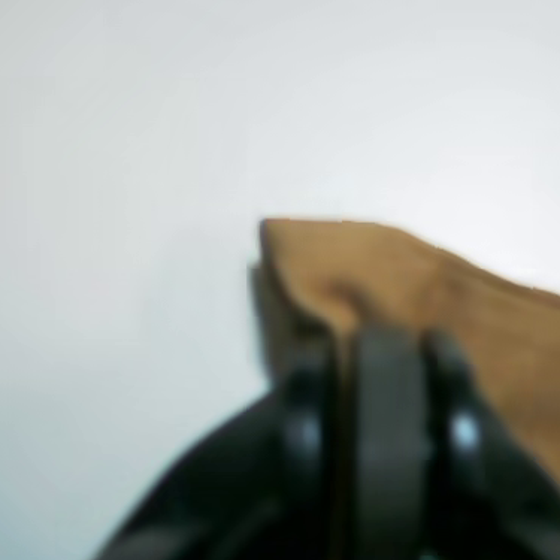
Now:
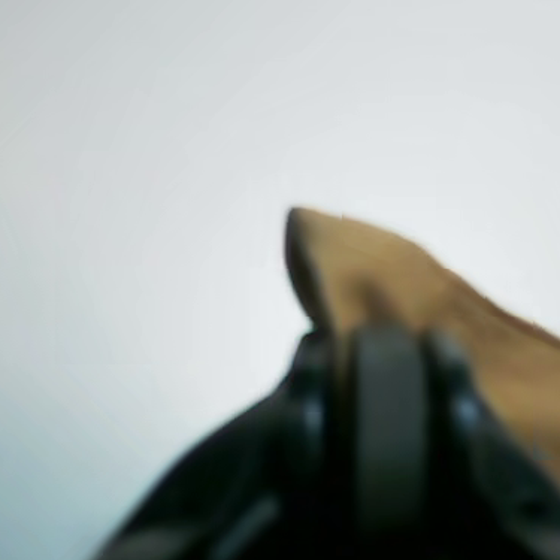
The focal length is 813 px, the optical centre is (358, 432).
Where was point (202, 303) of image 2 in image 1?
hidden
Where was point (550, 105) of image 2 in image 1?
out of view
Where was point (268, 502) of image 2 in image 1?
on the gripper
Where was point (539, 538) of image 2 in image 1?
on the gripper
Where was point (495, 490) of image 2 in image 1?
on the gripper
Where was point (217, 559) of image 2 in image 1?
on the gripper
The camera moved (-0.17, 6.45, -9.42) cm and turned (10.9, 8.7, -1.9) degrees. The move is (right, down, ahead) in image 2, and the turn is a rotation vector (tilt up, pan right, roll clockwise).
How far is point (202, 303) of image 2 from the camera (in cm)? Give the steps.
In image 1: hidden, so can't triangulate
Estimated depth ≈ 20.8 cm
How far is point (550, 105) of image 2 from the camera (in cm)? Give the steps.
In image 1: out of view, so can't triangulate
Estimated depth ≈ 25.2 cm
